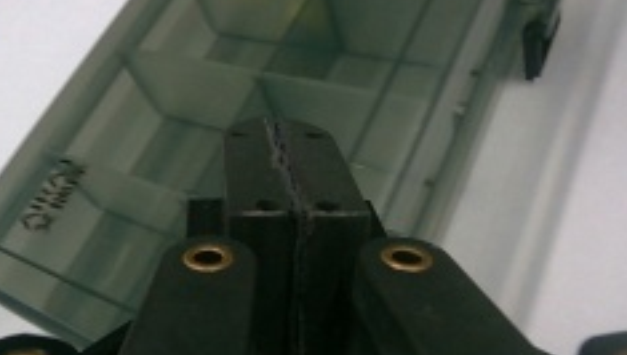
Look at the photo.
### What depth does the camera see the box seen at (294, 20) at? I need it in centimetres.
I'd estimate 19.8 cm.

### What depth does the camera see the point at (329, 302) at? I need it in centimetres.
I'd estimate 9.1 cm.

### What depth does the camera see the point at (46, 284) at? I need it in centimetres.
I'd estimate 16.9 cm.

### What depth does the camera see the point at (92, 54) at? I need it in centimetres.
I'd estimate 20.8 cm.

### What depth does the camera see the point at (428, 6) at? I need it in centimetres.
I'd estimate 19.6 cm.

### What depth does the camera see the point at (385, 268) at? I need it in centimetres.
I'd estimate 7.8 cm.

